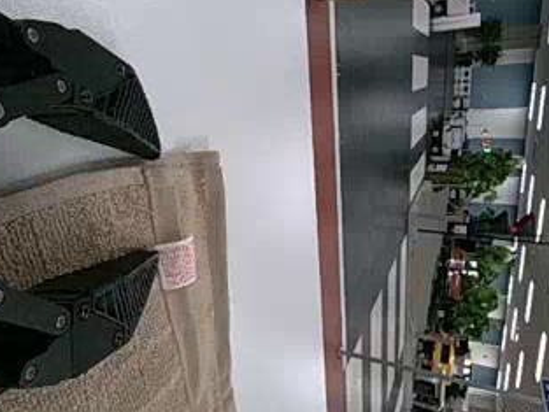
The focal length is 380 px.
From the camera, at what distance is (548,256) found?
7.951 meters

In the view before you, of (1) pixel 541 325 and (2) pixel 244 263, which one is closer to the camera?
(2) pixel 244 263

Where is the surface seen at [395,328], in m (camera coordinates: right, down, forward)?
(1.880, 1.905, 5.810)

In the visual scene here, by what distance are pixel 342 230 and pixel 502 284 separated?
12209 millimetres

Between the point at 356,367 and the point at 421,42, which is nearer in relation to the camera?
the point at 356,367

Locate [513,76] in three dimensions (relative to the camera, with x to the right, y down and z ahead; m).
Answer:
(8.220, -4.478, 12.596)

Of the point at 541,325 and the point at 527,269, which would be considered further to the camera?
the point at 527,269

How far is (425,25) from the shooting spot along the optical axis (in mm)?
6579

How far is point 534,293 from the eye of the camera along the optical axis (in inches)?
347.31

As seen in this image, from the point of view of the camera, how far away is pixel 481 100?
1330.7 centimetres

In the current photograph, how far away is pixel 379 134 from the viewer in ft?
13.924

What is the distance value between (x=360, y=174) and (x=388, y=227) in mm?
1581

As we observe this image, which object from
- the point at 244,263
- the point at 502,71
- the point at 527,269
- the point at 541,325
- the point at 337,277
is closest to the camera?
the point at 244,263

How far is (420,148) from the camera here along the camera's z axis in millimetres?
7049

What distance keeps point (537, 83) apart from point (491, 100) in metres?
1.899

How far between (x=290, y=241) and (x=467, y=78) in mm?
14801

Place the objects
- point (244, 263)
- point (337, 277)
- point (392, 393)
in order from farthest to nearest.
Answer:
1. point (392, 393)
2. point (337, 277)
3. point (244, 263)

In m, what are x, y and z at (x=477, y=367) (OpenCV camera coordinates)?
(7.214, 5.725, 13.087)

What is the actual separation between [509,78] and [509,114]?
125.7 centimetres

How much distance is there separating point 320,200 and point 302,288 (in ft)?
7.714

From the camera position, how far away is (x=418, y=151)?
693.6 centimetres

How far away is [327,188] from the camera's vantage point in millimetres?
2858

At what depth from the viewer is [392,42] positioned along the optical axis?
4452mm
